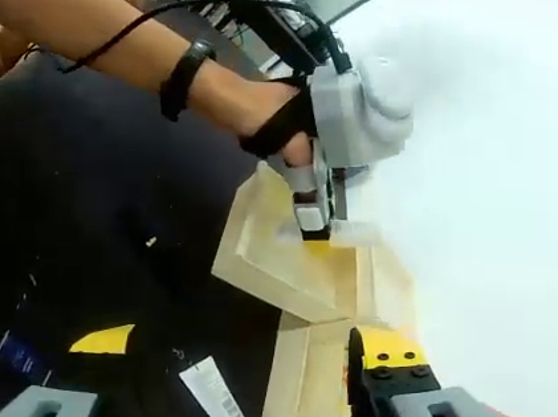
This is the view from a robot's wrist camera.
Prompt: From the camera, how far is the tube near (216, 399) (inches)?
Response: ~10 inches

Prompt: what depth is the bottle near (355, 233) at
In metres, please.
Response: ~0.30 metres

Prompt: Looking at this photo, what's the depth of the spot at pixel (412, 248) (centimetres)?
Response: ~53 centimetres

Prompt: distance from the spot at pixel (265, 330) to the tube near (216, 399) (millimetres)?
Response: ~124 millimetres

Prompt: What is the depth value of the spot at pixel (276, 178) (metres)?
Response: ~0.32 metres

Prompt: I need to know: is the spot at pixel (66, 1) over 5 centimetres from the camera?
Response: Yes

